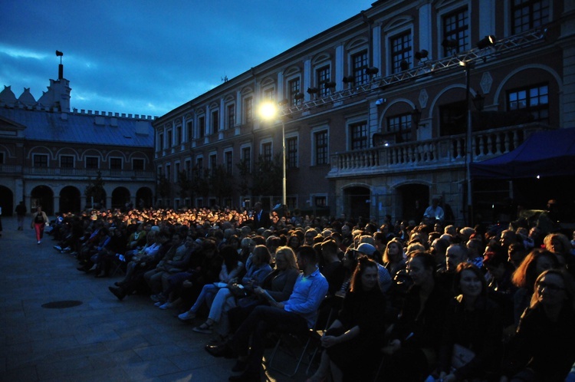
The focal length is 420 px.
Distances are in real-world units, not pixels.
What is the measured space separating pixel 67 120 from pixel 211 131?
26.5m

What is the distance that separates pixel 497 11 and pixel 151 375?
17.2 metres

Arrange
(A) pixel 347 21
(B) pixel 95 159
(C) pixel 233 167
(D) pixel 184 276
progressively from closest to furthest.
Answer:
1. (D) pixel 184 276
2. (A) pixel 347 21
3. (C) pixel 233 167
4. (B) pixel 95 159

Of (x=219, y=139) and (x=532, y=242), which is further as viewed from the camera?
(x=219, y=139)

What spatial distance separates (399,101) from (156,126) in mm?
37146

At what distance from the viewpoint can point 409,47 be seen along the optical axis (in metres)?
19.7

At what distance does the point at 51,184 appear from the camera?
157ft

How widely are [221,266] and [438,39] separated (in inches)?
607

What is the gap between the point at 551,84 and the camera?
47.7ft

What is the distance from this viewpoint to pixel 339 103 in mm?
23859

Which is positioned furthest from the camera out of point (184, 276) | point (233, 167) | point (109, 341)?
point (233, 167)

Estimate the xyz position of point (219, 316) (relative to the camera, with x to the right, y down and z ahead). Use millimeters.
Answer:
(-1026, 1896, 6309)

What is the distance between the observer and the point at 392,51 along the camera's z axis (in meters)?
20.6

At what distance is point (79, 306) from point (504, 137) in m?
12.7

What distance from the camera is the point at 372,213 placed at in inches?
711

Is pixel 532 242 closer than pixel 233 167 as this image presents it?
Yes

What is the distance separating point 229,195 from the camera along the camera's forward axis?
110 feet

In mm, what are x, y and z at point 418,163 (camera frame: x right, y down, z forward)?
(5008, -1043, 15977)

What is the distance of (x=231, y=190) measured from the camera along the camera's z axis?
108 ft

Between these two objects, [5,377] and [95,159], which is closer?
[5,377]

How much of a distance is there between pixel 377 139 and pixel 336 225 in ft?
30.2

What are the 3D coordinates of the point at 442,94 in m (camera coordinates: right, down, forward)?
(6.72, -4.17, 18.06)

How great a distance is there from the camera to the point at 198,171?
38.3 m
